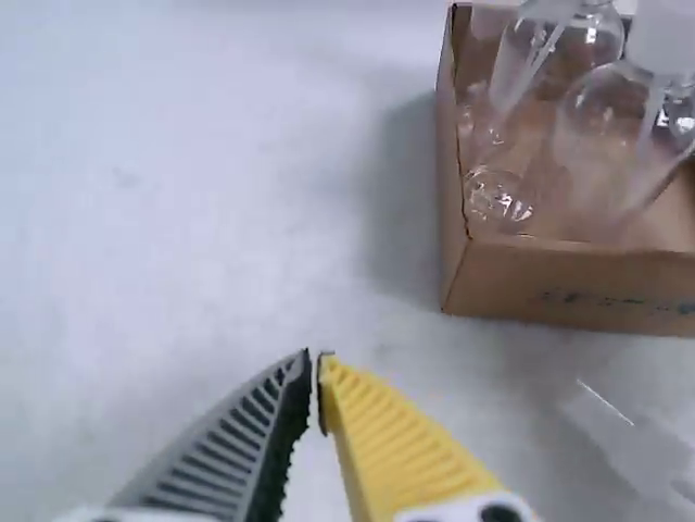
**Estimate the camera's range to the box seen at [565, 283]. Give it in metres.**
0.226 metres

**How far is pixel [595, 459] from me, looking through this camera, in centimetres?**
22.6 centimetres

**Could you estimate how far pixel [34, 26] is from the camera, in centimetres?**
39.5 centimetres

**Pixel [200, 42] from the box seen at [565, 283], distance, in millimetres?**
325 millimetres

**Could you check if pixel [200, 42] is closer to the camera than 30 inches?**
yes

